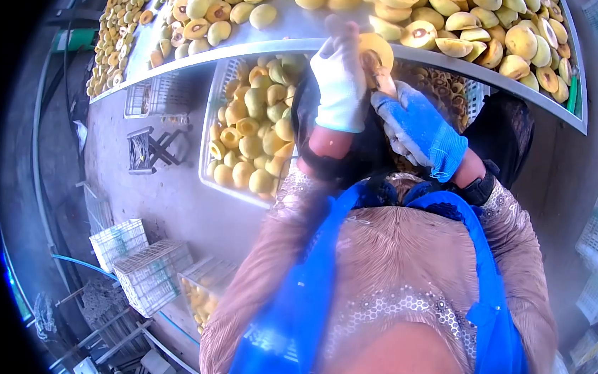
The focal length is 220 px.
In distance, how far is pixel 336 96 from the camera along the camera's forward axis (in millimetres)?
230

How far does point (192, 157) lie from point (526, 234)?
4.288 ft

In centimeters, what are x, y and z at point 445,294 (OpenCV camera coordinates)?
(12.6, 9.7, 14.3)

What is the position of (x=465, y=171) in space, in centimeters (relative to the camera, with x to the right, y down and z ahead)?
(18.9, -1.9, 19.6)

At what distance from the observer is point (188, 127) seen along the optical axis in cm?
105.6

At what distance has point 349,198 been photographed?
23.0cm

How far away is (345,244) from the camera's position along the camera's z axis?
221 mm

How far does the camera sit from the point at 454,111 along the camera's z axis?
0.464m

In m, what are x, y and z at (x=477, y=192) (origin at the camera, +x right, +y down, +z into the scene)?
(0.208, 0.006, 0.193)

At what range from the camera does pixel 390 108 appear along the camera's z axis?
21.7cm

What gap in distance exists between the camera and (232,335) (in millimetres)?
151

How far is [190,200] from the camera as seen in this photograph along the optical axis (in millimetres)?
1205

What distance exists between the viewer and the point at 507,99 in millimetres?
253
